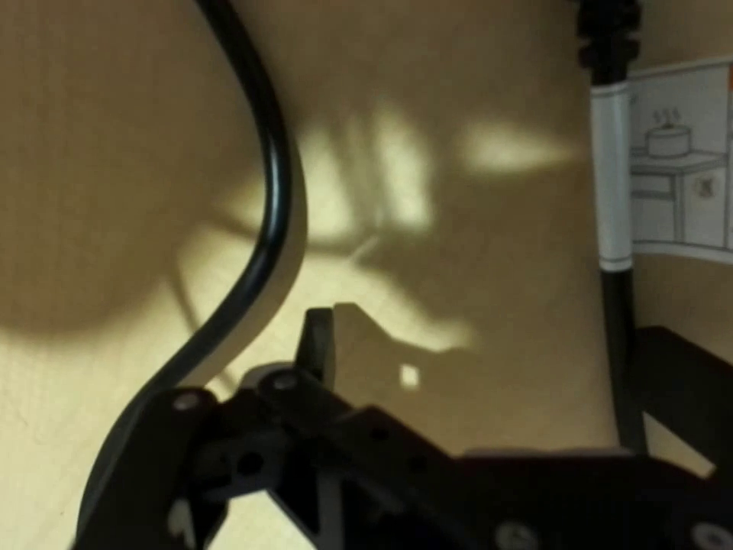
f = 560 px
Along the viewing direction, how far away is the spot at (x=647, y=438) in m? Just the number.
0.166
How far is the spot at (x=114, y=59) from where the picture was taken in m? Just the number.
0.163
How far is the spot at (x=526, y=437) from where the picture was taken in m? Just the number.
0.178
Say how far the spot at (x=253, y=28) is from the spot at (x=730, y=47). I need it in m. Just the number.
0.117
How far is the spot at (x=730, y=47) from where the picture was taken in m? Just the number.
0.126
